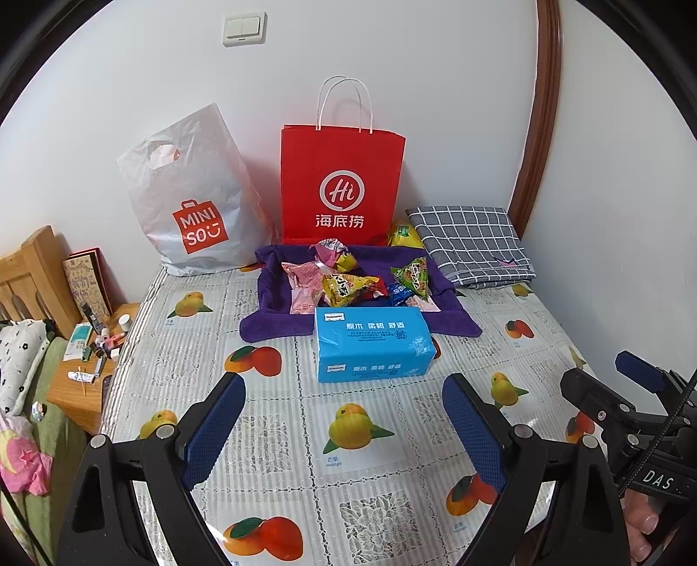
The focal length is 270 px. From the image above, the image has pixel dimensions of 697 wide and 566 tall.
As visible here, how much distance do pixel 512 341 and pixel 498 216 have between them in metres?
0.41

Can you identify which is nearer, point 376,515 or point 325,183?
point 376,515

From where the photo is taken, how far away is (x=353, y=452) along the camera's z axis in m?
0.27

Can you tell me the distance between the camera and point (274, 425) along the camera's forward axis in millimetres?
289

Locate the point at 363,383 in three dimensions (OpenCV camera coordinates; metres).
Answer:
(0.026, 0.109, 0.348)

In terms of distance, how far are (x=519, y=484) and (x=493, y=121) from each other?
0.80m

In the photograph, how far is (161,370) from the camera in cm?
31.7

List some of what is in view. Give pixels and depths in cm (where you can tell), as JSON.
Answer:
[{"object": "purple cloth", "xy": [279, 321], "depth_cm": 37.9}, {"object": "white plastic bag", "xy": [191, 196], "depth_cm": 37.2}, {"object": "cluttered wooden stand", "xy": [71, 395]}, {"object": "blue tissue pack", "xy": [372, 343], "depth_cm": 32.6}, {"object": "red paper bag", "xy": [341, 185], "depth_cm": 46.2}, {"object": "folded grey checked cloth", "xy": [470, 244], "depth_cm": 60.0}]

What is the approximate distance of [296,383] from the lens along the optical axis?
1.112 feet

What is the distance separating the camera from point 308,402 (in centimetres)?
31.9

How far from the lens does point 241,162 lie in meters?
0.41

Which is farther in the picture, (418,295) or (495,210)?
(495,210)

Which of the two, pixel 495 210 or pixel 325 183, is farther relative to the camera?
pixel 495 210

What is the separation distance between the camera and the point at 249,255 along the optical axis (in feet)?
1.64

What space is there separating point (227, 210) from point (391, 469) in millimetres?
460

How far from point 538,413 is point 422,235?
437mm

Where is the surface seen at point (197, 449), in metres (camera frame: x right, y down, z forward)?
(-0.046, 0.046, 0.065)

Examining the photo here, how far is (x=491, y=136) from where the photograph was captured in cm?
54.6
